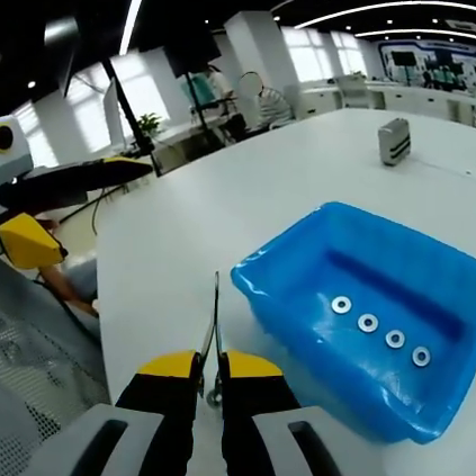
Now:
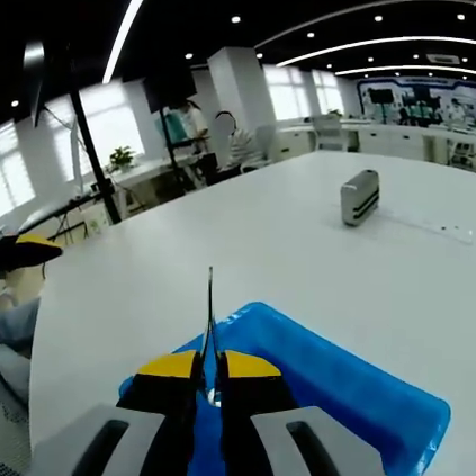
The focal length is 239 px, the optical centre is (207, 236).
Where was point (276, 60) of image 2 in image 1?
[294, 22]
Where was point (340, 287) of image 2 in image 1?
[387, 209]
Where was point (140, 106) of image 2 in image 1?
[161, 73]
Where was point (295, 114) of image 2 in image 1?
[318, 75]
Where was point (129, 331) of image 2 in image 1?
[203, 254]
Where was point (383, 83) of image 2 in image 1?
[404, 46]
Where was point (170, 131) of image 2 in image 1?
[198, 93]
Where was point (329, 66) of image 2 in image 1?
[348, 28]
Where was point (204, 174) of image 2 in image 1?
[233, 136]
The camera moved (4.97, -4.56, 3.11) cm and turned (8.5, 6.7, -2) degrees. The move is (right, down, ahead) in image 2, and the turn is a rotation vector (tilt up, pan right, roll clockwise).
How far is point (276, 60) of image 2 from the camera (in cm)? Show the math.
In image 1: (294, 22)
Lens distortion: too large to triangulate
Depth by eye ~ 404.4 cm
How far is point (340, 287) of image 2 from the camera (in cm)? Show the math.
In image 1: (387, 209)
Lens distortion: too large to triangulate
Depth by eye ~ 22.8 cm
